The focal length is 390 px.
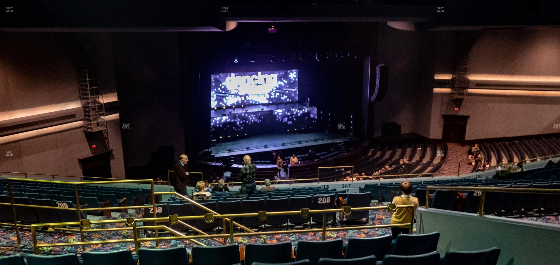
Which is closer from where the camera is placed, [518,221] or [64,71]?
[518,221]

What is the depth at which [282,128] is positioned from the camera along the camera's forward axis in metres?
22.3

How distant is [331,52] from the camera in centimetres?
2002

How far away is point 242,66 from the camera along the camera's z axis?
1988cm

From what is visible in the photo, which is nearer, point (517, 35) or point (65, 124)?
point (65, 124)

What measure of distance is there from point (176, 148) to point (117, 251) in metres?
15.3

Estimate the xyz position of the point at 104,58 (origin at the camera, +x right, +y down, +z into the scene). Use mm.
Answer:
(-7125, -2990, 15625)

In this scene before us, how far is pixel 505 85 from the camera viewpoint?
20.2 metres

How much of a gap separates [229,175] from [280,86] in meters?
6.40

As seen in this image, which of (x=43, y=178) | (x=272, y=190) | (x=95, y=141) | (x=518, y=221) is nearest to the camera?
(x=518, y=221)

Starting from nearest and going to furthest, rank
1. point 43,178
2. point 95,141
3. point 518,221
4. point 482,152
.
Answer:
point 518,221
point 43,178
point 95,141
point 482,152

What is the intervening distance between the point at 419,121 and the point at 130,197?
708 inches

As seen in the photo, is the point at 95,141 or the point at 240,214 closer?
the point at 240,214

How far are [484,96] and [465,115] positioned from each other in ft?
4.52

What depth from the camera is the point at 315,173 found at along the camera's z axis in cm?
1777

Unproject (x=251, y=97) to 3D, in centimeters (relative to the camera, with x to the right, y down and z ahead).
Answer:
(-158, -193, 2100)

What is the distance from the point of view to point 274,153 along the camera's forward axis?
19.2 meters

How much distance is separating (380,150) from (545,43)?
970 centimetres

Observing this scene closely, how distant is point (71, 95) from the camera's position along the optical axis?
1464 cm

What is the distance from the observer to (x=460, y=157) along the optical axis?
19375 millimetres

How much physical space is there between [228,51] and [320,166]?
6993mm

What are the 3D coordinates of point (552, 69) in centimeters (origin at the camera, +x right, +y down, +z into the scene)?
(1382, -321, 1956)

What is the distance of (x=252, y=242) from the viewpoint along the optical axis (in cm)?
644
